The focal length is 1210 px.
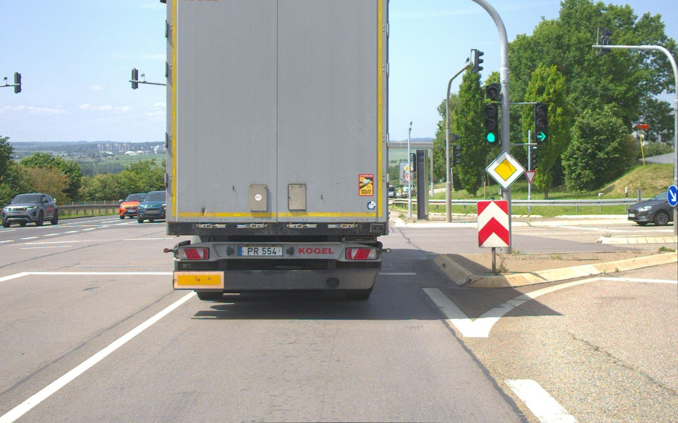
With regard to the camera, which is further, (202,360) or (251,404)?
(202,360)

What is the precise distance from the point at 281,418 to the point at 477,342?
176 inches

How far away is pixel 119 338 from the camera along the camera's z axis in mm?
12462

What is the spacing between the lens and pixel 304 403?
8.59 meters

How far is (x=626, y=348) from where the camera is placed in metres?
11.8

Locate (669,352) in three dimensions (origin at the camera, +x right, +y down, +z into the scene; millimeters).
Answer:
(3217, 1399, 11704)

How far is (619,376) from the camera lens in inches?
394

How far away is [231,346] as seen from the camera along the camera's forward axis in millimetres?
11692

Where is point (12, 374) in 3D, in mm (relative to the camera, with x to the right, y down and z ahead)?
(-2645, 1358, 9866)

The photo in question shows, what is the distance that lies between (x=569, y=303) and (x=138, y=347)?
714 cm

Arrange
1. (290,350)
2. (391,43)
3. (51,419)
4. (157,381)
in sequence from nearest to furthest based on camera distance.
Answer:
(51,419) < (157,381) < (290,350) < (391,43)

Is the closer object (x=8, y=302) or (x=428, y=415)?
(x=428, y=415)

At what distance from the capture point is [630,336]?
12900 mm

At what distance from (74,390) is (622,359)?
5004 mm

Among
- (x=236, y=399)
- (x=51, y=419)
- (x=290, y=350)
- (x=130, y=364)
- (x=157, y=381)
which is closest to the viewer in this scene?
(x=51, y=419)

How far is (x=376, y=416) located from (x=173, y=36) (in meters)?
6.15

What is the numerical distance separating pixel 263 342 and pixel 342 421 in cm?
418

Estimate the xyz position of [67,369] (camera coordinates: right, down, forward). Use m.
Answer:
(-2.26, 1.35, 10.14)

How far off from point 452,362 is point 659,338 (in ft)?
10.1

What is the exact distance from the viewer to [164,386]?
368 inches

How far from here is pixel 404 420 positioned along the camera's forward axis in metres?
7.97

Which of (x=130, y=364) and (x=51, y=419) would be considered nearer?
(x=51, y=419)

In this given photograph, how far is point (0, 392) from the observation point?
885 cm
